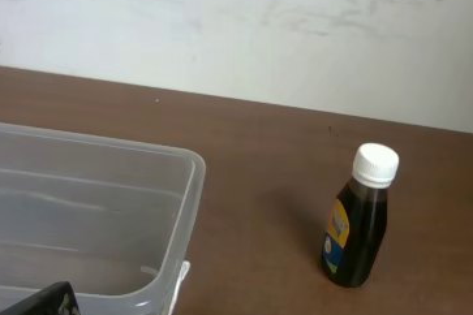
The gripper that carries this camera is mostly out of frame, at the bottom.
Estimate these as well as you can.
* **tool tip to the dark bottle near (355, 236) along axis:** 187 millimeters
* **the white cap near (378, 159) approach-axis distance ahead of gripper:** 194 millimeters
* **the container near (16, 208) left or right of hand:** left
